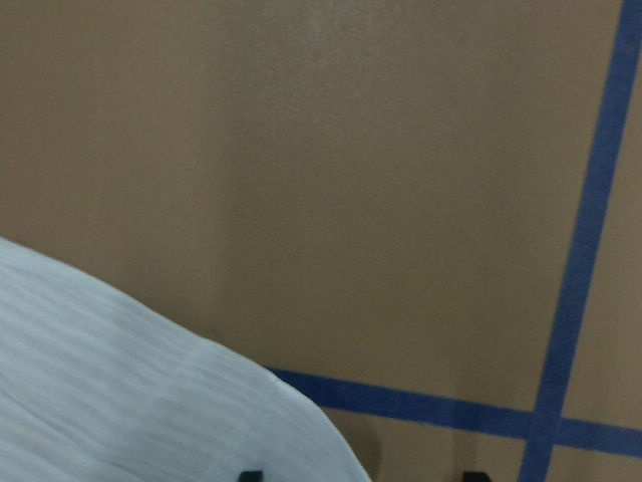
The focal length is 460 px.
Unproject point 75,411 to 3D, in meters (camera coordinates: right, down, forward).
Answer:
(-0.077, 0.053, 0.144)

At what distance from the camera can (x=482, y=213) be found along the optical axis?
0.15 meters

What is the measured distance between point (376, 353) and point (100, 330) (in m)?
0.09

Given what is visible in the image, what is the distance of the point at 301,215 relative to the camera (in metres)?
0.15

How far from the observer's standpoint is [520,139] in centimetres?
15.4

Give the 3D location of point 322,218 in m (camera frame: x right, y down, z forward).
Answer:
(0.000, -0.007, 0.150)

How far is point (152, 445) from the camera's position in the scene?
146mm

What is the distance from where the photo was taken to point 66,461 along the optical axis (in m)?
0.14

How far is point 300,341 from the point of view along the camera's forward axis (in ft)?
0.49

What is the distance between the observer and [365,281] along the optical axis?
5.97 inches

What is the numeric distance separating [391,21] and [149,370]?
0.14 m

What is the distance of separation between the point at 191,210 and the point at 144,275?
2.5cm

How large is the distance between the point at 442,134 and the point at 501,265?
48 millimetres

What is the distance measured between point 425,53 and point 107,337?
0.445 feet

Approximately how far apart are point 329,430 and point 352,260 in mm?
54

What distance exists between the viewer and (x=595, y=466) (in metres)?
0.16

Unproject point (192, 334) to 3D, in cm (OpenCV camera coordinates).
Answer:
(-4.1, 3.0, 14.6)

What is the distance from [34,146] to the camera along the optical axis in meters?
0.14
